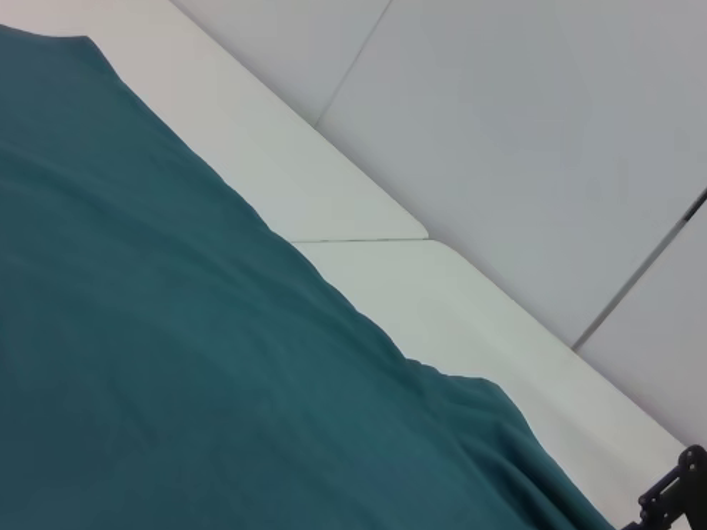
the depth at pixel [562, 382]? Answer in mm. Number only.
753
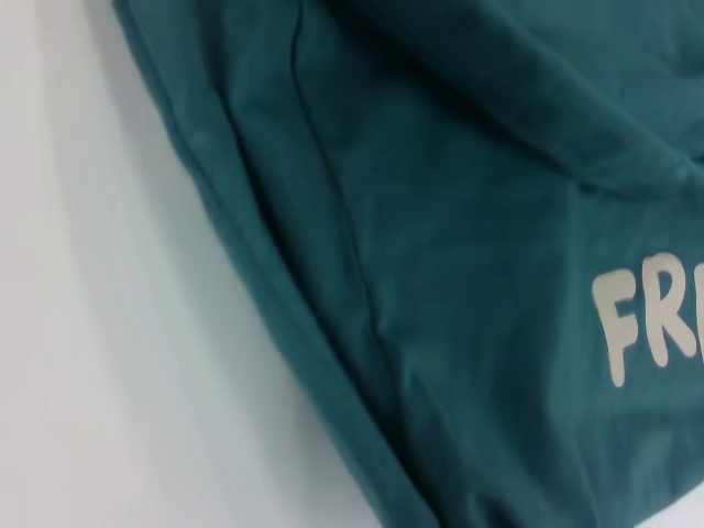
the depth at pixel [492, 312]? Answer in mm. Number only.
277
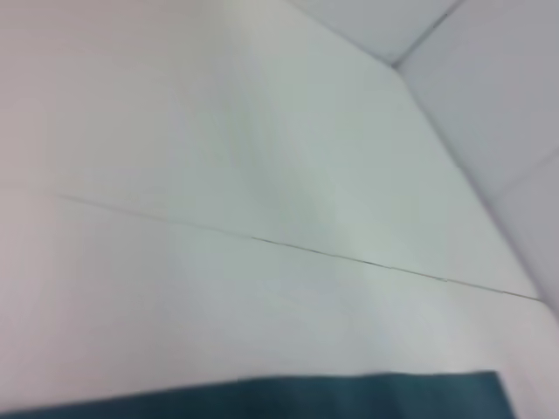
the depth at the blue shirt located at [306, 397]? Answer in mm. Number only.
395
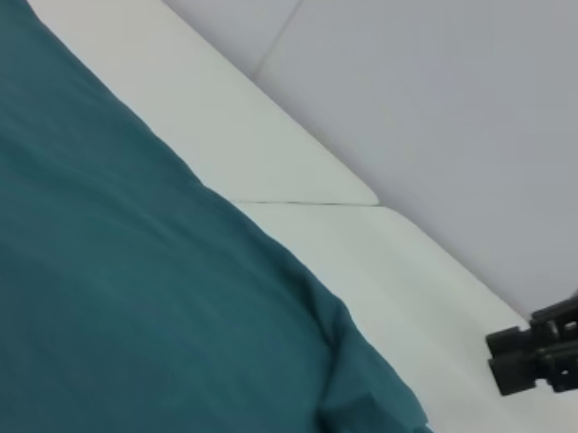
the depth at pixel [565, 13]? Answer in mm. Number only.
838
